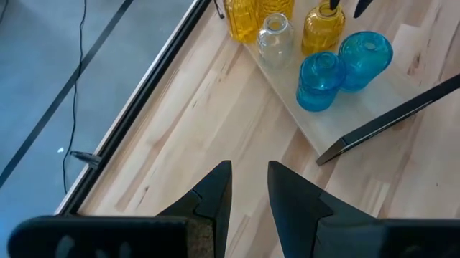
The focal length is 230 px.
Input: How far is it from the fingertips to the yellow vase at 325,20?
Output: 33.3 cm
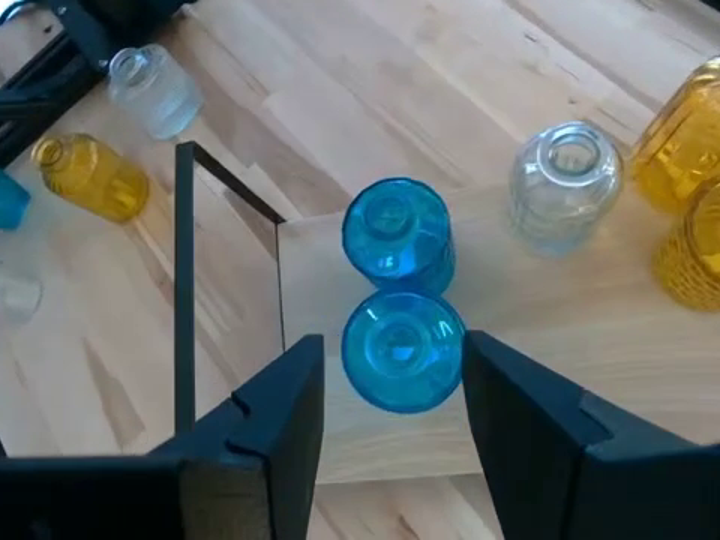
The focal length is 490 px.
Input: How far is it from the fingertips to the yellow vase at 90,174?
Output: 40.7 cm
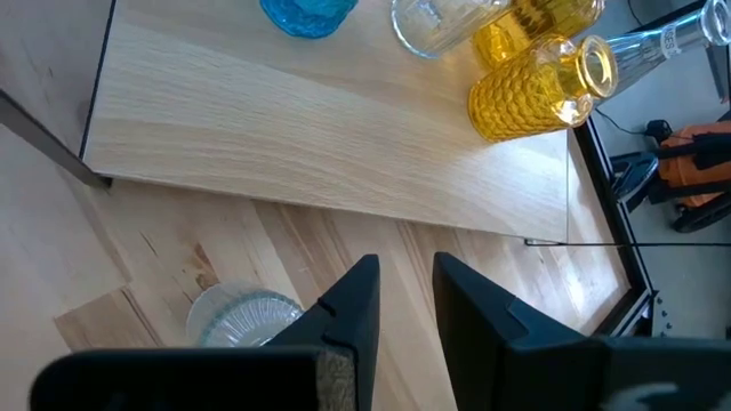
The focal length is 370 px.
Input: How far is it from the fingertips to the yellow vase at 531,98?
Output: 21.7 cm
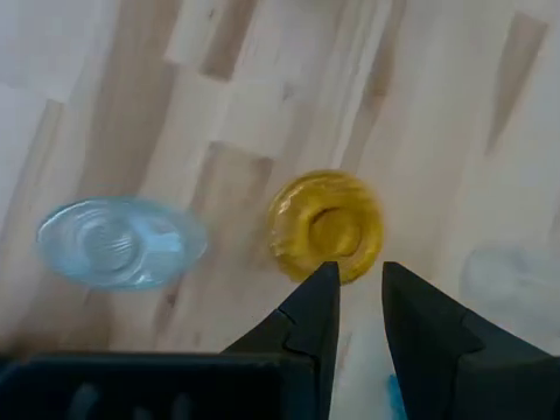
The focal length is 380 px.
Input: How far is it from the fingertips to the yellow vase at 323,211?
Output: 6.6 cm
